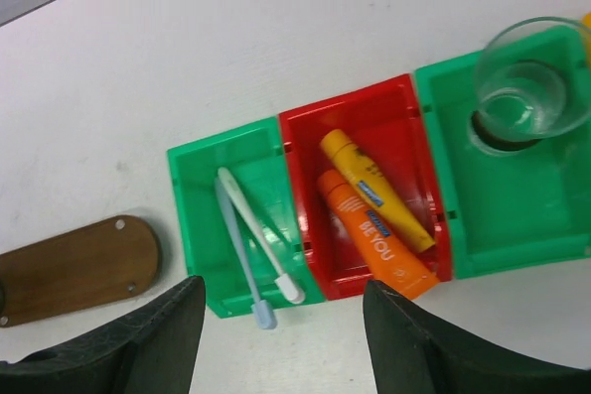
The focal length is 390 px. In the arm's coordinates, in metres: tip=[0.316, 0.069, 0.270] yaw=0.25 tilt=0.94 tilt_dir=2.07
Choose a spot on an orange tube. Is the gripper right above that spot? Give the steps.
Orange tube: pixel (367, 233)
Where the gripper would land: (366, 263)
Error right in the image ≈ 0.006 m
Error up in the image ≈ 0.028 m
Image right, in the arm's axes = (cos(yaw), sin(yaw)) = (cos(0.25), sin(0.25)) = (0.969, 0.247)
Image up, in the arm's axes = (-sin(yaw), cos(yaw)) = (-0.247, 0.969)
Move = error right × image right + error up × image up = 0.006 × (0.969, 0.247) + 0.028 × (-0.247, 0.969) = (-0.001, 0.029) m
New position = tip + move = (0.316, 0.069) + (-0.001, 0.029) = (0.315, 0.098) m
Length of the move = √((-0.001)² + 0.029²) = 0.029 m
Lined up (within 0.02 m)? 0.029 ≥ 0.02, so no
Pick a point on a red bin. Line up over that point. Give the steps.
Red bin: pixel (297, 179)
Where the gripper would land: (366, 263)
Error right in the image ≈ -0.052 m
Error up in the image ≈ 0.076 m
Image right, in the arm's axes = (cos(yaw), sin(yaw)) = (cos(0.25), sin(0.25)) = (0.969, 0.247)
Image up, in the arm's axes = (-sin(yaw), cos(yaw)) = (-0.247, 0.969)
Move = error right × image right + error up × image up = -0.052 × (0.969, 0.247) + 0.076 × (-0.247, 0.969) = (-0.069, 0.061) m
New position = tip + move = (0.316, 0.069) + (-0.069, 0.061) = (0.247, 0.130) m
Length of the move = √((-0.069)² + 0.061²) = 0.092 m
Lined up before moving (within 0.02 m)? 0.092 ≥ 0.02, so no
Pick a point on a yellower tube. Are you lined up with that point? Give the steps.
Yellower tube: pixel (376, 189)
Where the gripper would land: (366, 263)
Error right in the image ≈ 0.014 m
Error up in the image ≈ 0.071 m
Image right, in the arm's axes = (cos(yaw), sin(yaw)) = (cos(0.25), sin(0.25)) = (0.969, 0.247)
Image up, in the arm's axes = (-sin(yaw), cos(yaw)) = (-0.247, 0.969)
Move = error right × image right + error up × image up = 0.014 × (0.969, 0.247) + 0.071 × (-0.247, 0.969) = (-0.004, 0.072) m
New position = tip + move = (0.316, 0.069) + (-0.004, 0.072) = (0.312, 0.141) m
Length of the move = √((-0.004)² + 0.072²) = 0.072 m
Lined up (within 0.02 m)? 0.072 ≥ 0.02, so no
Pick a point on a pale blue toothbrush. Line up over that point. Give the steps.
Pale blue toothbrush: pixel (234, 238)
Where the gripper would land: (366, 263)
Error right in the image ≈ -0.134 m
Error up in the image ≈ 0.025 m
Image right, in the arm's axes = (cos(yaw), sin(yaw)) = (cos(0.25), sin(0.25)) = (0.969, 0.247)
Image up, in the arm's axes = (-sin(yaw), cos(yaw)) = (-0.247, 0.969)
Move = error right × image right + error up × image up = -0.134 × (0.969, 0.247) + 0.025 × (-0.247, 0.969) = (-0.136, -0.009) m
New position = tip + move = (0.316, 0.069) + (-0.136, -0.009) = (0.180, 0.060) m
Length of the move = √((-0.136)² + (-0.009)²) = 0.136 m
Lined up before moving (within 0.02 m)? 0.136 ≥ 0.02, so no
